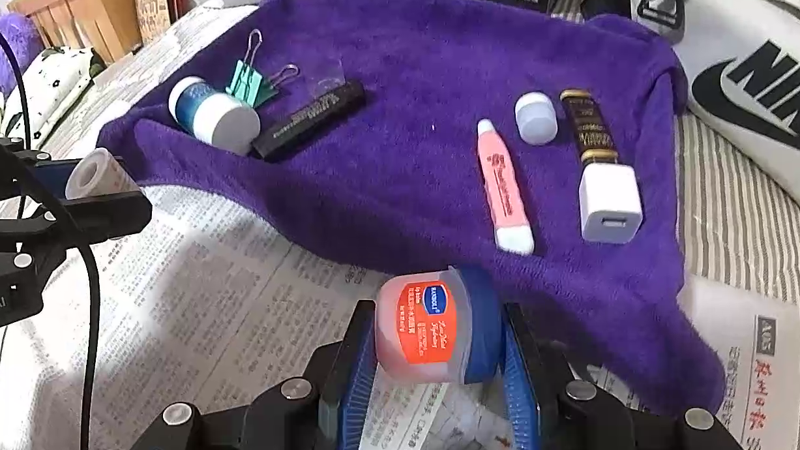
With x growing to the right, is centre_x minus the small white cap at pixel [536, 116]'s x greater than zero? no
If the camera may only move in a straight line, which of the small white cap at pixel [536, 116] or the blue lid is the shorter trip to bump? the blue lid
Of the statements the blue lid is nearer or the small white cap at pixel [536, 116] is nearer, regarding closeness to the lens, which one is an error? the small white cap is nearer
